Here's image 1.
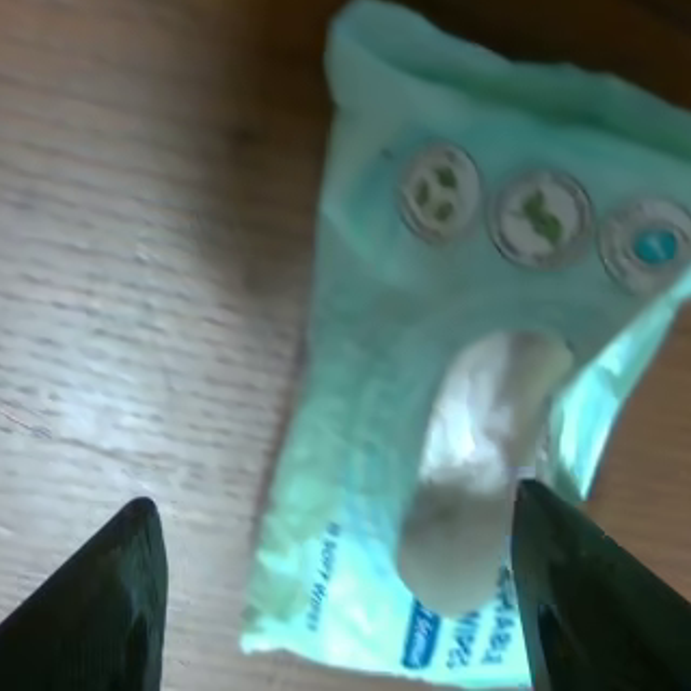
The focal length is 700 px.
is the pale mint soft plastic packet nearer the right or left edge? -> right
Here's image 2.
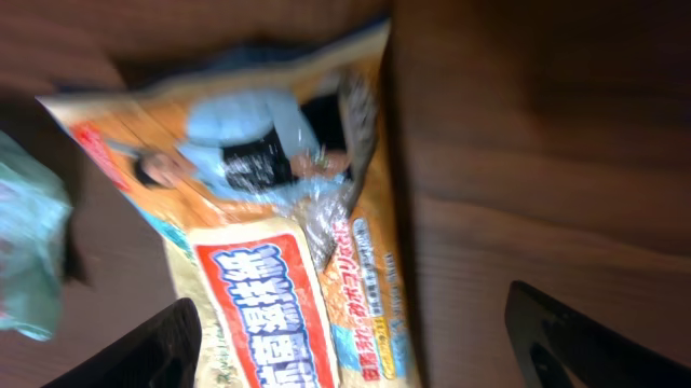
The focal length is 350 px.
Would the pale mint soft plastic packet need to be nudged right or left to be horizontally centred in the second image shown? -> right
